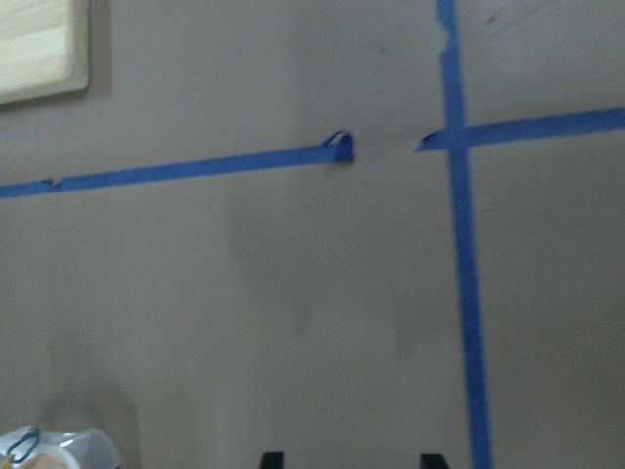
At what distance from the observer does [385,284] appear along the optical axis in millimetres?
237

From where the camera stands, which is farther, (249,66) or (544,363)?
(249,66)

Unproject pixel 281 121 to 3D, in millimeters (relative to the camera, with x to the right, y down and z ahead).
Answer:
(-18, -63, 257)

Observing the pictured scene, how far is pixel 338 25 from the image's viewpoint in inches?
9.72

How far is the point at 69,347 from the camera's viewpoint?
0.30m

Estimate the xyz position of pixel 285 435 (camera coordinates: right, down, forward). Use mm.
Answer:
(-16, 113, 253)

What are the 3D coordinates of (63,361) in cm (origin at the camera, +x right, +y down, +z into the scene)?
(-16.9, 8.7, 30.5)

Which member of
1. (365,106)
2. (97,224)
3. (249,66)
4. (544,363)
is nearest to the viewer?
(544,363)

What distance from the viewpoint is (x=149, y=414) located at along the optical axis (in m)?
0.28

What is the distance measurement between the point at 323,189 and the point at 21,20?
0.785 feet

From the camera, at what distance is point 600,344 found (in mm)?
206

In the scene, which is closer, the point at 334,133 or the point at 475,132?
the point at 475,132

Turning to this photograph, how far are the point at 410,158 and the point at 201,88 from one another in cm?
13.4

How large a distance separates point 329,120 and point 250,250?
0.09m

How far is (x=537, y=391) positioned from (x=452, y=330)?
0.05 m

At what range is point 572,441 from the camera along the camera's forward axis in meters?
0.21

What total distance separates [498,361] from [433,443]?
54 millimetres

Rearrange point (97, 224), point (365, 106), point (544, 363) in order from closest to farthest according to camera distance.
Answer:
point (544, 363), point (365, 106), point (97, 224)

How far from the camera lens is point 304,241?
0.824ft

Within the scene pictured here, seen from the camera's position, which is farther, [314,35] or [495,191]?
[314,35]

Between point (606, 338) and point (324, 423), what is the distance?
145mm

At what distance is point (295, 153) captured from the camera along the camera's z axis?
0.25m

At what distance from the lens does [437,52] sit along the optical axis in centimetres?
23.0
